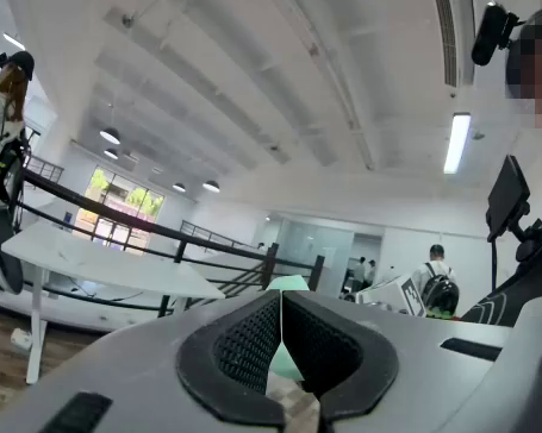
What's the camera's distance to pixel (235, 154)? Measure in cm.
600.5 cm
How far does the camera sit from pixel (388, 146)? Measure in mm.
3194 mm
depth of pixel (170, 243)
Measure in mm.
7266 mm
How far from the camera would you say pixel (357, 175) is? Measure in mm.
4266 mm
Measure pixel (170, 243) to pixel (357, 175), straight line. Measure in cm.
758.3 cm
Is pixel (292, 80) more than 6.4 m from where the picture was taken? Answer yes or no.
no
